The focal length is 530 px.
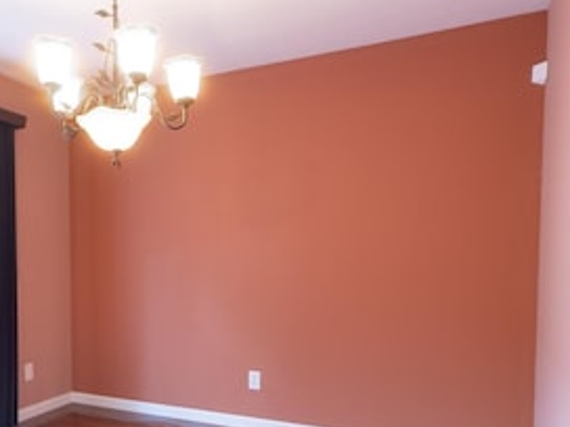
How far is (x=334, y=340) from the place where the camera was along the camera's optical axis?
11.4ft

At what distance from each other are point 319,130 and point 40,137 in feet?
6.51

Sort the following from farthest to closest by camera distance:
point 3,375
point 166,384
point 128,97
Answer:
1. point 166,384
2. point 3,375
3. point 128,97

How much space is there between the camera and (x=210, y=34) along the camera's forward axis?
3170 mm

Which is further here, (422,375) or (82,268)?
(82,268)

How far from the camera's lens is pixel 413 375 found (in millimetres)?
3316

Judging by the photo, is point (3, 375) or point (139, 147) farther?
point (139, 147)

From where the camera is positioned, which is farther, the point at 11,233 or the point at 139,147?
the point at 139,147

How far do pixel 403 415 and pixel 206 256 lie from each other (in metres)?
1.61

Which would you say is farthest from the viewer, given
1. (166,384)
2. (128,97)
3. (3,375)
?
(166,384)

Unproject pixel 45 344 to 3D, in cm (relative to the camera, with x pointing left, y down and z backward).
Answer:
(181, 99, -364)

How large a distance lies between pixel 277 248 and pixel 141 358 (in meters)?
1.35

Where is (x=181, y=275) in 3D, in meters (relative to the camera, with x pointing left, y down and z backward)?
(0.77, 0.46, -3.78)

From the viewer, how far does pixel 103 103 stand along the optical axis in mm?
1956

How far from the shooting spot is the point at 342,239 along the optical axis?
3.49m

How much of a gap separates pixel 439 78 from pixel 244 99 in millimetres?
1171

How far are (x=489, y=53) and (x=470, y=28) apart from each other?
0.18 meters

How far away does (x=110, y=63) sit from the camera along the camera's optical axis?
7.39 feet

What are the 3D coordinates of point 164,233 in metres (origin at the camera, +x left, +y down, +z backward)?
(0.90, 0.15, -3.83)

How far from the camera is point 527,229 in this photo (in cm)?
321

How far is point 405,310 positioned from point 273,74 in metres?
1.72

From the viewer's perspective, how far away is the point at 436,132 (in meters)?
3.37

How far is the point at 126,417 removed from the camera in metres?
3.68
